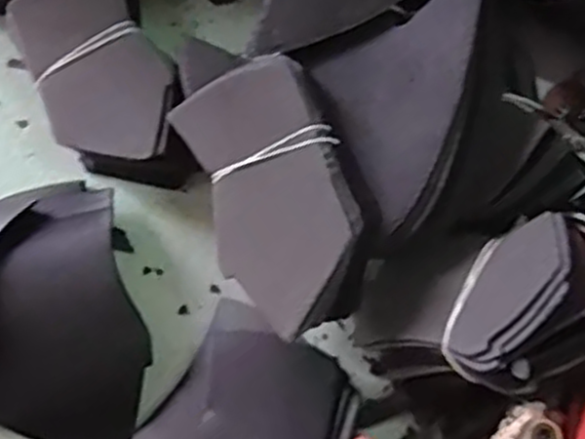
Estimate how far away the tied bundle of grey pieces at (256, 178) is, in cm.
41.2
